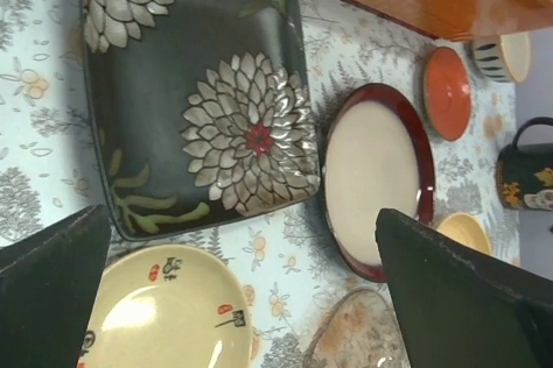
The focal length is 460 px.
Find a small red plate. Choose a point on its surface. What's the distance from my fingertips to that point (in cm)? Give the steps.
Where the fingertips would meet: at (242, 216), depth ≈ 14.9 cm
Small red plate: at (446, 78), depth ≈ 58.1 cm
Forward = object depth − fingertip depth = 58.1 − 14.9 = 43.2 cm
Right of the fingertips ≈ 25.7 cm
Down from the fingertips ≈ -12.4 cm
Distance = √(forward² + right² + down²) = √(43.2² + 25.7² + (-12.4)²) = 51.8 cm
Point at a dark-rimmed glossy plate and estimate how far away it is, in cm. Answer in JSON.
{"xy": [204, 127], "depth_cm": 33.9}
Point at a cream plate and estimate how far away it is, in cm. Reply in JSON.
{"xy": [166, 349], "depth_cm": 31.5}
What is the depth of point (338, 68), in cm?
46.0
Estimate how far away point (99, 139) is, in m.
0.269
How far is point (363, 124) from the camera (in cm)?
47.8
